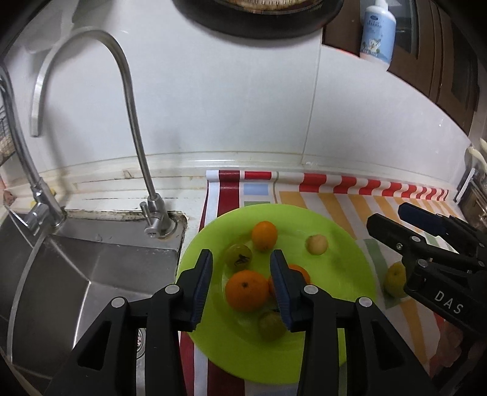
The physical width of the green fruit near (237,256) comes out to 2.8 cm.
